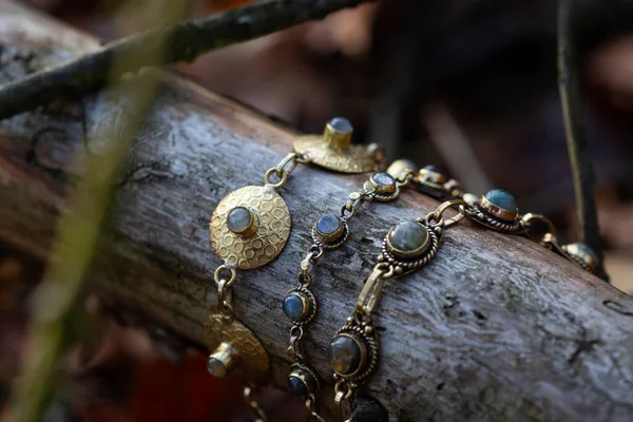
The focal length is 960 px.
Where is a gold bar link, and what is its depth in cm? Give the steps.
Location: (372, 288)
Edges: (360, 313), (386, 263)
Size in pixels = √((386 − 360)² + (313 − 263)²) = 56 px
Actual size ≈ 1.4 cm
Depth = focal length × actual size / size in pixels = 960 × 1.4 / 56 = 24.0 cm
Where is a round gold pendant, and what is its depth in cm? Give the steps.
Location: (339, 149)
Edges: (296, 138), (380, 160)
Size in pixels = √((380 − 296)² + (160 − 138)²) = 87 px
Actual size ≈ 2.4 cm
Depth = focal length × actual size / size in pixels = 960 × 2.4 / 87 = 26.5 cm
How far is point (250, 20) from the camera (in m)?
0.295
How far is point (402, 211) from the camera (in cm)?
25.3
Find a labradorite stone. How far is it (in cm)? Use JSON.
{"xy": [408, 236], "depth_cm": 23.6}
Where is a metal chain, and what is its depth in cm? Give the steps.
Location: (225, 291)
Edges: (224, 264), (227, 321)
Size in pixels = √((227 − 224)² + (321 − 264)²) = 57 px
Actual size ≈ 1.5 cm
Depth = focal length × actual size / size in pixels = 960 × 1.5 / 57 = 25.3 cm
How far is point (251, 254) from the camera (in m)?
0.251
